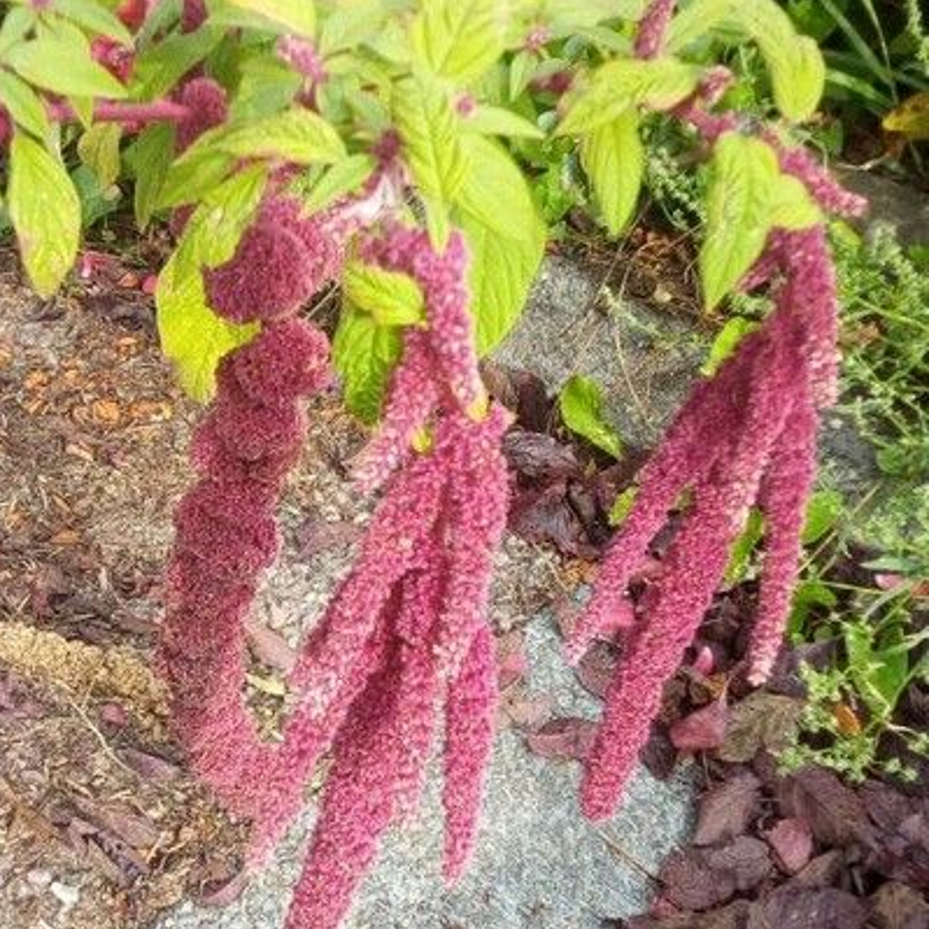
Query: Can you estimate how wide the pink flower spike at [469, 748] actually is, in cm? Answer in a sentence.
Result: For the pink flower spike at [469, 748], the width is 1.9cm.
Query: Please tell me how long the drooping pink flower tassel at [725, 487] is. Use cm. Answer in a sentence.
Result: The estimate for the length of the drooping pink flower tassel at [725, 487] is 27.4cm.
